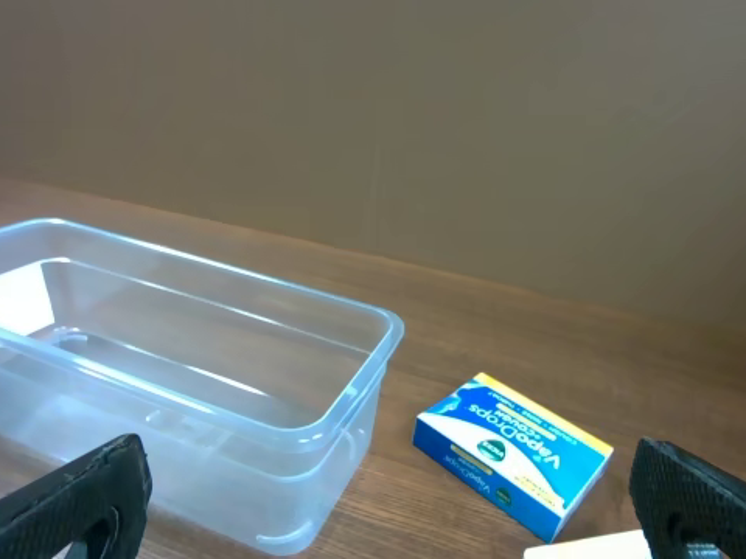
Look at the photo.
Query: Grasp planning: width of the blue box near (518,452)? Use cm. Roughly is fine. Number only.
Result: 11
